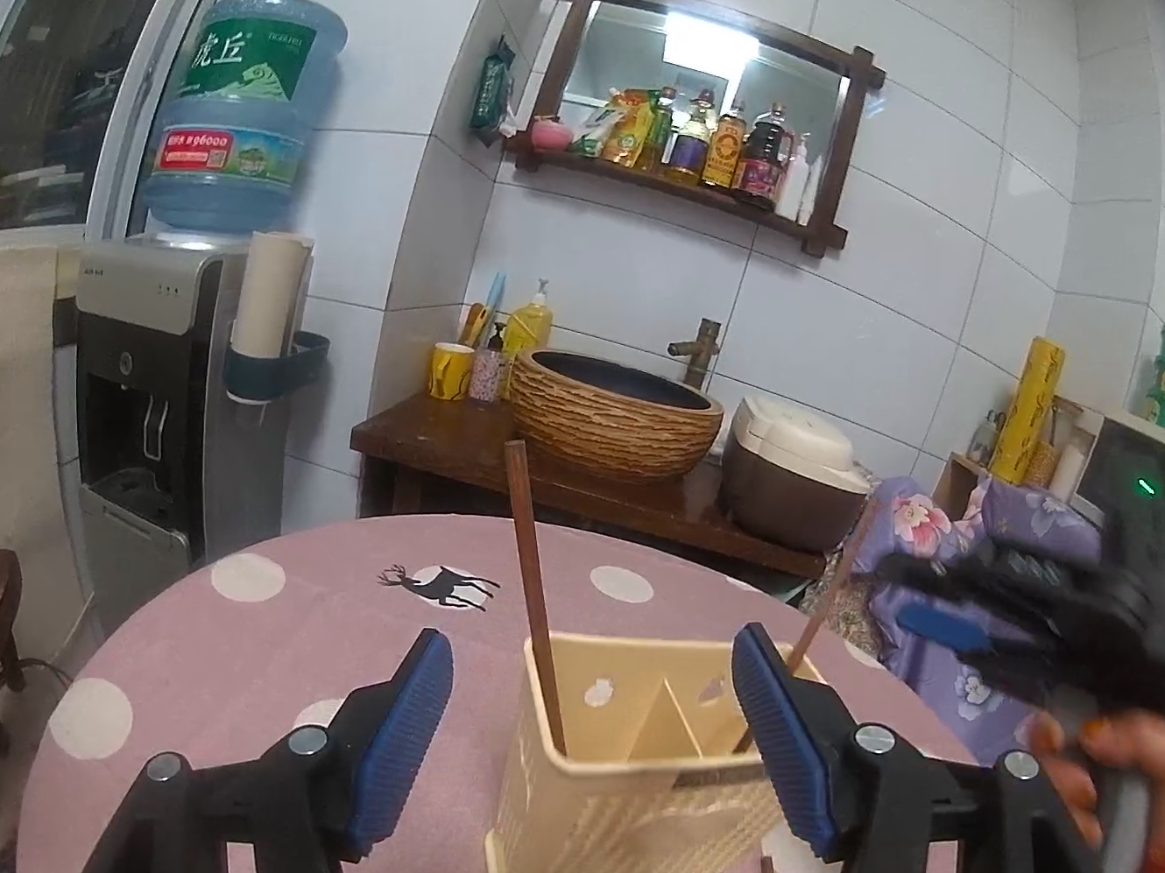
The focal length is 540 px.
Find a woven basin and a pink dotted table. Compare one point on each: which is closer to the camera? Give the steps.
Woven basin: pixel (617, 416), depth ≈ 78.5 cm
Pink dotted table: pixel (240, 696), depth ≈ 28.7 cm
Compare the depths: 28.7 < 78.5
Answer: pink dotted table
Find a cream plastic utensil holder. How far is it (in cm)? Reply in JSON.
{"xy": [636, 793], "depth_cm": 17.0}
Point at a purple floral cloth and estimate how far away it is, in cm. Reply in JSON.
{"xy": [1024, 517], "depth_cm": 86.0}
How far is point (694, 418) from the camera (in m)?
0.819
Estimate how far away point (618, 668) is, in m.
0.230
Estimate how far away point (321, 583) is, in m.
0.427
